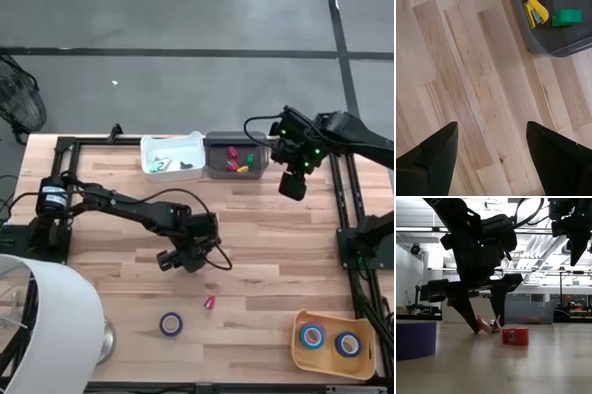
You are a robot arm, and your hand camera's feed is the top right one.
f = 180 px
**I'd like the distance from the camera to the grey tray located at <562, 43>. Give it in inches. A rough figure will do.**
11 inches

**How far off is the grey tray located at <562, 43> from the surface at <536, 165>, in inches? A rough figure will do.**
9 inches

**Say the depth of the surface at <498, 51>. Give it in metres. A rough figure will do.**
0.28 metres

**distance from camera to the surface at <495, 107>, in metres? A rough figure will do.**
0.29 metres

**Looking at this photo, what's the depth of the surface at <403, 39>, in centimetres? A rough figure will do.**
27 centimetres

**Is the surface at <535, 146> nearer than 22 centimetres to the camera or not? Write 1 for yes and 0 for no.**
1

